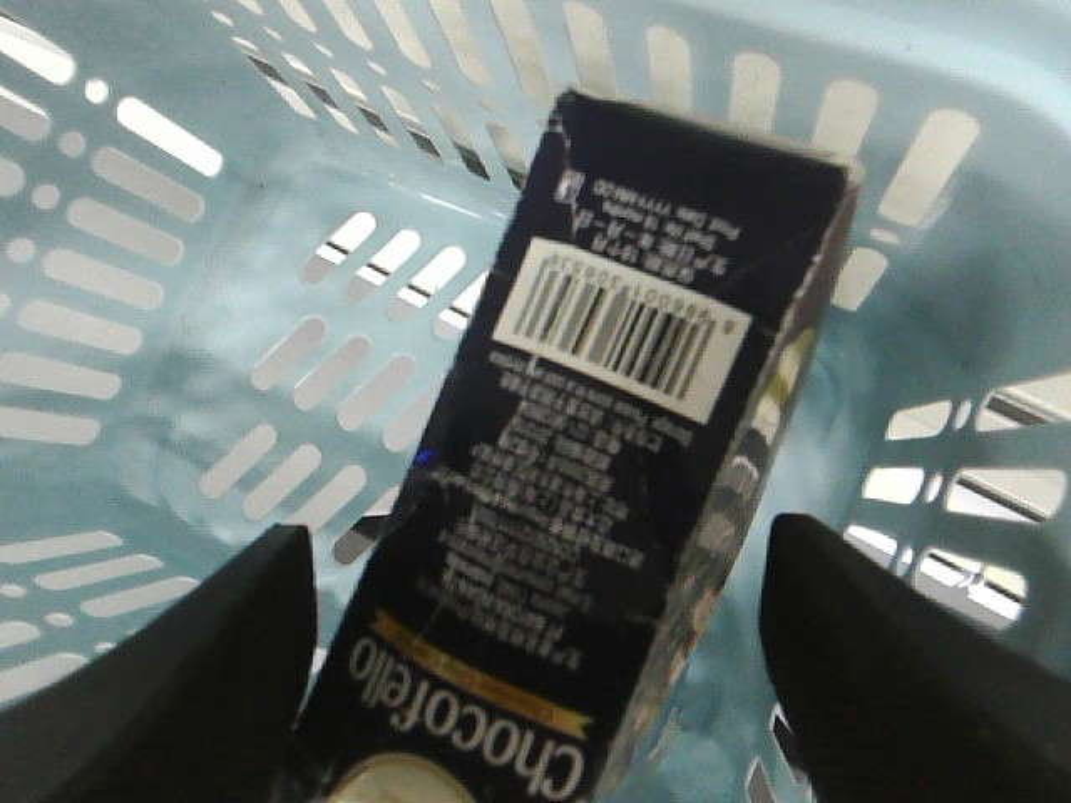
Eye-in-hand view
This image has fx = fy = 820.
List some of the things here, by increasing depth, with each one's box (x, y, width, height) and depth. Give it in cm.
black chocolate box: [298, 92, 559, 711], 10.2 cm
light blue plastic basket: [0, 0, 1071, 803], 29.9 cm

